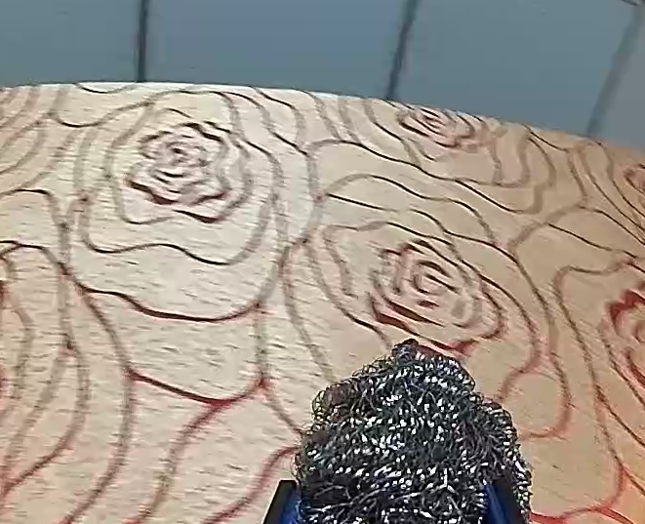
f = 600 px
Which has more distance from the camera: the steel wool scourer at column 404, row 515 or pixel column 222, row 329?
Answer: pixel column 222, row 329
Find which of pixel column 86, row 330 and pixel column 96, row 490 lies farther from the camera.
Answer: pixel column 86, row 330
Distance of pixel column 222, row 329 relative to the steel wool scourer at column 404, row 515? Answer in m. Leave out the unit.
Answer: 0.095
Pixel column 320, row 101 is further than pixel column 379, row 474 by how much? Answer in m. Leave out the unit.
Answer: 0.209
Between pixel column 379, row 474 and pixel column 96, row 490, how far is it? Answer in m. Leave out the unit.
Answer: 0.074
Distance from camera to pixel column 348, row 205: does it exceed 0.1 m? Write 1 for yes and 0 for no.
Answer: 1
what's the real distance pixel column 382, row 350 to pixel column 320, row 101
Answer in m. Leave out the unit.
Answer: 0.178
Report the depth value at pixel column 382, row 350. Answer in m. Leave out the unit.
Answer: 0.183
